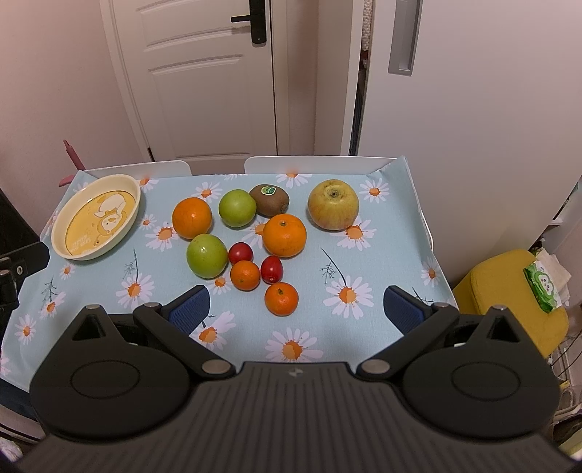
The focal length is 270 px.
Operator: Find the distance between point [282, 79] and the camera. (Unit: cm)
Robot: Approximately 115.3 centimetres
Operator: What's the range from the camera to point [348, 208] (cm)?
Robot: Approximately 36.5 centimetres
Operator: Which is closer: point [299, 179], point [165, 274]?
Robot: Point [165, 274]
Operator: Distance of point [178, 274] from the lens (cm)?
Robot: Approximately 34.7 centimetres
Operator: i need the depth for point [390, 267]
(Unit: cm)
Robot: Approximately 35.4 centimetres
Operator: Give the depth of point [347, 177] relative to the camera. (Unit: cm)
Robot: Approximately 47.8 centimetres
